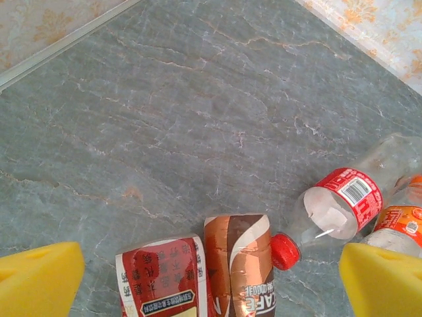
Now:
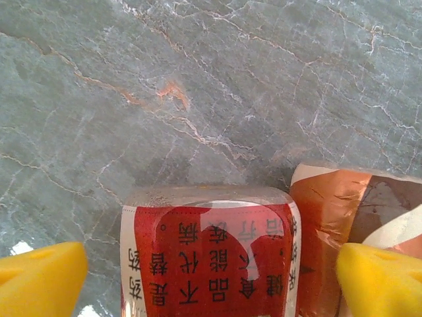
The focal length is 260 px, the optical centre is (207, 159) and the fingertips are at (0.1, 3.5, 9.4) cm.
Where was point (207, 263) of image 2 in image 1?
[157, 270]
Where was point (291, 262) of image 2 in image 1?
[197, 263]
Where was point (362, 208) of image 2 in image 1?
[229, 232]
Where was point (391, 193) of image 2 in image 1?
[240, 222]
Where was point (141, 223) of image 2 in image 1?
[125, 259]
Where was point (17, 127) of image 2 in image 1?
[42, 232]
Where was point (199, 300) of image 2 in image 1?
[157, 288]
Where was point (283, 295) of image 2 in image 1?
[195, 278]
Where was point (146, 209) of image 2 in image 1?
[127, 253]
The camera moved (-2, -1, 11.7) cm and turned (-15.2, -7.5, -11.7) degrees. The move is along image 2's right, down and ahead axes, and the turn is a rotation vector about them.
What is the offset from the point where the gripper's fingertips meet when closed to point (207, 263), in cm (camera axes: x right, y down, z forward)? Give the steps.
Same point in image 1: (157, 270)
Lens distortion: small
Without the rotation = (157, 270) rotated by (15.2, 7.5, 11.7) degrees = (181, 186)
Parallax in y = 186 - 263 = -77 px
Pixels from centre = 186 - 159 = 27 px
Depth = (focal length * move down - pixels from centre * move ahead) / parallax = (260 * (-1) - 27 * 11.7) / (-77) = (-260 - 315.9) / (-77) = -575.9 / (-77) = 7.5 cm
Right of the camera = (x - centre x) * depth / focal length = (207 - 207) * 7.5 / 260 = 0.0 cm
Down from the camera = (y - centre y) * depth / focal length = (263 - 159) * 7.5 / 260 = 3.0 cm
From the fingertips = (right, down, depth) - fingertips = (0.0, 3.0, 7.5) - (0.1, 3.5, 9.4) = (-0.1, -0.5, -1.9) cm
Would the fingertips close on that exact spot? maybe
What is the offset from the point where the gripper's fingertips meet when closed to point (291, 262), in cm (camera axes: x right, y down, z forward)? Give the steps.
Same point in image 1: (197, 263)
Lens distortion: small
Without the rotation = (197, 263) rotated by (15.2, 7.5, 11.7) degrees = (218, 189)
Parallax in x = 218 - 291 = -73 px
Pixels from centre = 218 - 207 = 11 px
Depth = (focal length * move right - pixels from centre * move ahead) / parallax = (260 * (-2) - 11 * 11.7) / (-73) = (-520 - 128.7) / (-73) = -648.7 / (-73) = 8.9 cm
Right of the camera = (x - centre x) * depth / focal length = (291 - 207) * 8.9 / 260 = 2.9 cm
Down from the camera = (y - centre y) * depth / focal length = (262 - 159) * 8.9 / 260 = 3.5 cm
From the fingertips = (right, down, depth) - fingertips = (2.9, 3.5, 8.9) - (0.1, 3.5, 9.4) = (2.8, 0.0, -0.5) cm
Would the fingertips close on that exact spot? maybe
